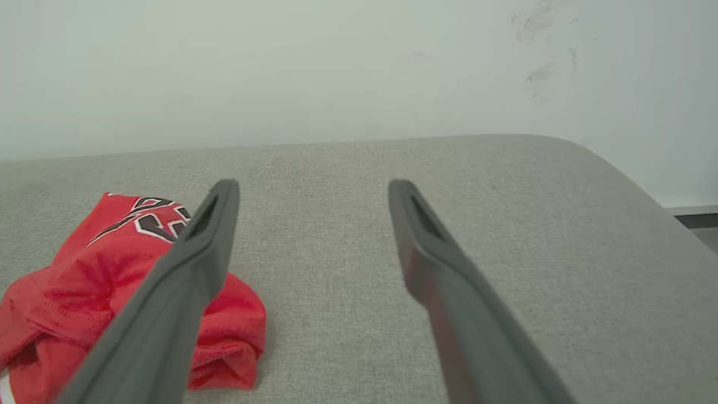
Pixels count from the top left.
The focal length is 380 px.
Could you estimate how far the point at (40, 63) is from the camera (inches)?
22.4
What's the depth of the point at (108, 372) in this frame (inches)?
2.2
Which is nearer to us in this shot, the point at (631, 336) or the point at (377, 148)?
point at (631, 336)
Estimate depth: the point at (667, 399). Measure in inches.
9.7
